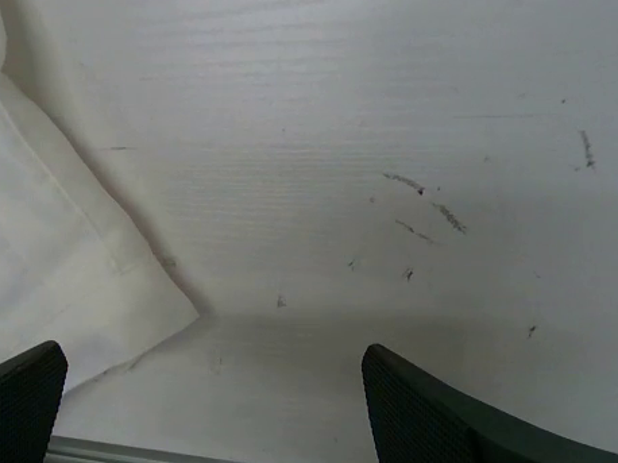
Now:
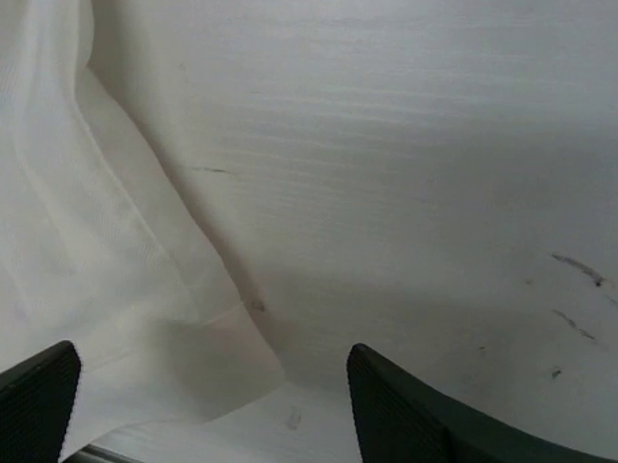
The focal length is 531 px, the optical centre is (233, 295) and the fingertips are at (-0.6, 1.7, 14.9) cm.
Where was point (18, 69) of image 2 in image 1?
out of view
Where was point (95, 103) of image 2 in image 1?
[11, 97]
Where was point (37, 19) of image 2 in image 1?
out of view
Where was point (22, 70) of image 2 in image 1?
out of view
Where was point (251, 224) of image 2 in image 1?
[154, 190]
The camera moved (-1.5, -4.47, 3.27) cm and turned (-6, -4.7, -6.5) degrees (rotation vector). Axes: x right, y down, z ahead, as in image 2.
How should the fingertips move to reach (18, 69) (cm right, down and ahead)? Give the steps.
In image 1: out of view, so can't triangulate
Estimated depth ~ 16.4 cm
Right of the camera = (x - centre x) * depth / focal length = (18 - 233) * 16.4 / 531 = -6.6 cm
Down from the camera = (y - centre y) * depth / focal length = (69 - 295) * 16.4 / 531 = -7.0 cm
Offset = (right, down, depth) - fingertips = (-6.6, -7.0, 16.4) - (-0.6, 1.7, 14.9) = (-6.0, -8.7, 1.5) cm
Would the fingertips close on that exact spot? no
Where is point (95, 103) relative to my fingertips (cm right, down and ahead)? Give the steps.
In image 1: (11, 97)
Lens distortion: small
With the camera's turn undone = (11, 97) rotated by (6, 4.7, 6.5) degrees = (78, 16)
Parallax in y = 16 - 103 = -87 px
Pixels from centre = 16 - 295 = -279 px
Depth = (focal length * move down - pixels from centre * move ahead) / parallax = (531 * (-4.47) - (-279) * 3.27) / (-87) = (-2373.57 - (-912.33)) / (-87) = -1461.24 / (-87) = 16.8 cm
Right of the camera = (x - centre x) * depth / focal length = (95 - 233) * 16.8 / 531 = -4.4 cm
Down from the camera = (y - centre y) * depth / focal length = (103 - 295) * 16.8 / 531 = -6.1 cm
Offset = (right, down, depth) - fingertips = (-4.4, -6.1, 16.8) - (-0.6, 1.7, 14.9) = (-3.8, -7.8, 1.9) cm
Would the fingertips close on that exact spot? no
